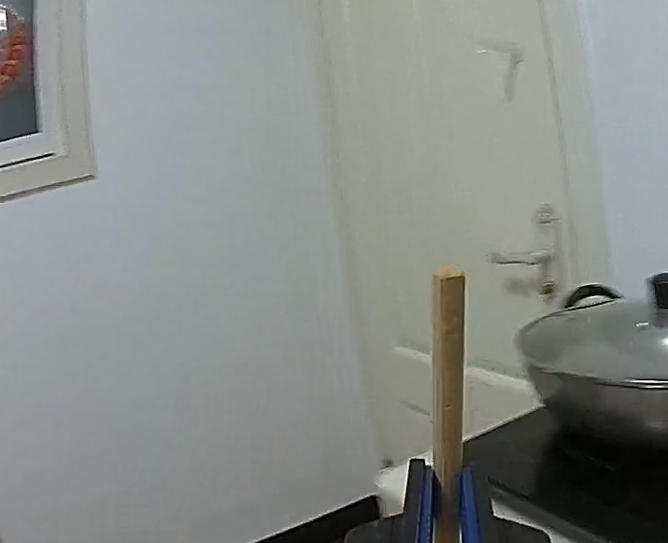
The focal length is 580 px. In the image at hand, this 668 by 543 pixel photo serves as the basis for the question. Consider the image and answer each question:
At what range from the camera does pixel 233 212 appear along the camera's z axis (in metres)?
1.637

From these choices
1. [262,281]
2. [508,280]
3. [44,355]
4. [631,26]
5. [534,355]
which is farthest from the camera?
[262,281]

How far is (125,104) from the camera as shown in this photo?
4.937 ft

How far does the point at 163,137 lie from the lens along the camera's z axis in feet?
5.086

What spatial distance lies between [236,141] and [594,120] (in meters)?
1.068

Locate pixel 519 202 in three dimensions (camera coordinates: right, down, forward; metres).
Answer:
(0.338, -0.132, 1.023)

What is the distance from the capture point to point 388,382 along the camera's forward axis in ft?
5.380

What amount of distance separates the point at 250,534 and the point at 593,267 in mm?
1341

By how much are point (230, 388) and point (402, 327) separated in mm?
536

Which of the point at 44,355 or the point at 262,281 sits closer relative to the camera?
the point at 44,355

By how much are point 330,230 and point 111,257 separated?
0.654 meters

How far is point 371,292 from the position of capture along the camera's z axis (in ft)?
5.322

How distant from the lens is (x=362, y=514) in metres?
1.818

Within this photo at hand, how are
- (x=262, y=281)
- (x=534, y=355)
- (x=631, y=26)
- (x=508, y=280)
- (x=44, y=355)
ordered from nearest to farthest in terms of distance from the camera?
(x=534, y=355)
(x=631, y=26)
(x=508, y=280)
(x=44, y=355)
(x=262, y=281)

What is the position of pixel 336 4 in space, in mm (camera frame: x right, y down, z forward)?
(-19, -750, 1507)

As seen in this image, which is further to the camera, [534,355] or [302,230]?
[302,230]

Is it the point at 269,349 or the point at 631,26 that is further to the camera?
the point at 269,349

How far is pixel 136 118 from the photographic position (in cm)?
152.0

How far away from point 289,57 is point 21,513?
5.046ft

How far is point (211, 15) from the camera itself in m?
1.585

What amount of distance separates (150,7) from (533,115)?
116.8cm

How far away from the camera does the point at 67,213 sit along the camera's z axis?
4.763ft

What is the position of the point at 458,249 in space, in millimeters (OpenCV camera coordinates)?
(266, -50, 1228)
